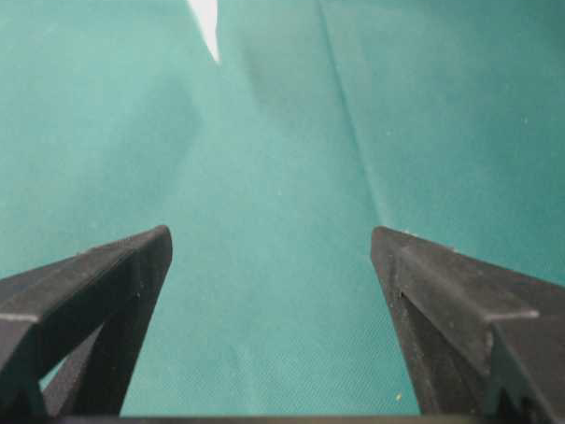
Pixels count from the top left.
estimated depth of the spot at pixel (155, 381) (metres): 0.265
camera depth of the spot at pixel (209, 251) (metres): 0.303
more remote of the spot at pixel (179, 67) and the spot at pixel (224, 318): spot at pixel (179, 67)
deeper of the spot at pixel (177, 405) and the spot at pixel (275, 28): spot at pixel (275, 28)
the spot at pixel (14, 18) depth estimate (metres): 0.392
